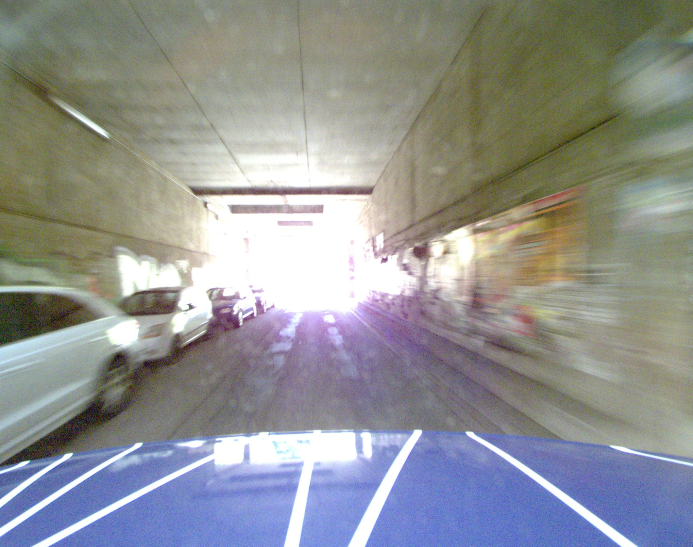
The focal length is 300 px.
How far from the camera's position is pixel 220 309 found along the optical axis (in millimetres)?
9199

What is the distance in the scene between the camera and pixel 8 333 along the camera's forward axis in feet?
7.43

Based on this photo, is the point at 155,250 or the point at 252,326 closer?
the point at 155,250

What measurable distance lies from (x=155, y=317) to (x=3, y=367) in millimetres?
3783

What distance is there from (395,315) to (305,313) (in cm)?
662

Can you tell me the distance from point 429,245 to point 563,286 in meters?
3.42

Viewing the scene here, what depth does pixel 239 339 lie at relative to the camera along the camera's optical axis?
8.28m

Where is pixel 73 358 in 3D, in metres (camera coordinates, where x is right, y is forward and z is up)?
(-2.73, 2.68, -0.84)

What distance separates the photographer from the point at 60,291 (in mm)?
5125

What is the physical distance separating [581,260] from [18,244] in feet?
24.8

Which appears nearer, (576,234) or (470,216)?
(576,234)

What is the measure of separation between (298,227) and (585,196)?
686 inches

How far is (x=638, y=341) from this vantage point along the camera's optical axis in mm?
2320

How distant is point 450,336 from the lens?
5.30 m

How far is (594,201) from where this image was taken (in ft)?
8.66

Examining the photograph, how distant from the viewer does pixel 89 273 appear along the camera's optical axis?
19.4ft

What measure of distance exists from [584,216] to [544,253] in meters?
0.52

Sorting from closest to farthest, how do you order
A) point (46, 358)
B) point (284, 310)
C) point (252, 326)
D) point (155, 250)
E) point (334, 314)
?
point (46, 358), point (155, 250), point (252, 326), point (334, 314), point (284, 310)

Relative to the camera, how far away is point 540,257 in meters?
3.23

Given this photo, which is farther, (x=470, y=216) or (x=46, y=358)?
(x=470, y=216)

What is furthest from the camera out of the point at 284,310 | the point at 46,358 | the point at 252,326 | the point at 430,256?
the point at 284,310

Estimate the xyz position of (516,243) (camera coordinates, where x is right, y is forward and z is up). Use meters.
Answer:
(1.88, 3.58, 0.33)

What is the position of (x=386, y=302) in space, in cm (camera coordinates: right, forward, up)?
(124, 1000, -96)
